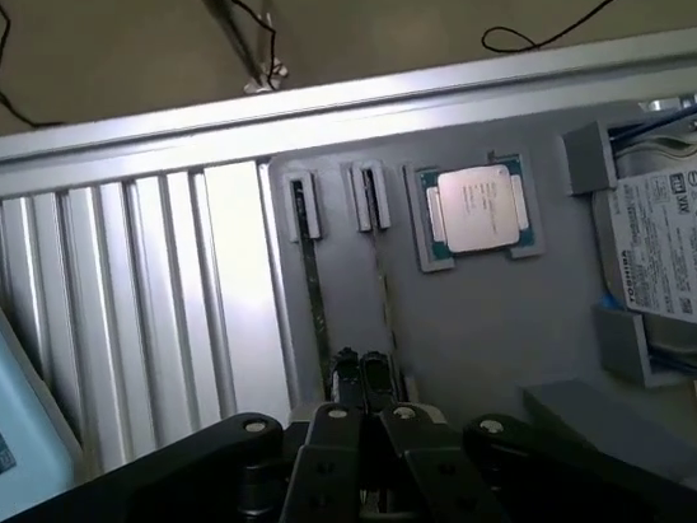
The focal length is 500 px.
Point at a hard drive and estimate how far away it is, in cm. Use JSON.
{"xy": [676, 243], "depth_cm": 19.8}
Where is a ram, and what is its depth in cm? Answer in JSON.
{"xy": [317, 293], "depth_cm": 26.5}
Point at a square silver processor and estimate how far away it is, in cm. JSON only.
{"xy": [480, 206], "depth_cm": 25.6}
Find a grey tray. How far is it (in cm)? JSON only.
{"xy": [471, 332], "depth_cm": 26.6}
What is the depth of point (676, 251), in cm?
19.8
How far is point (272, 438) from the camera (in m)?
0.100
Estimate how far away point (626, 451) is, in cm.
17.1
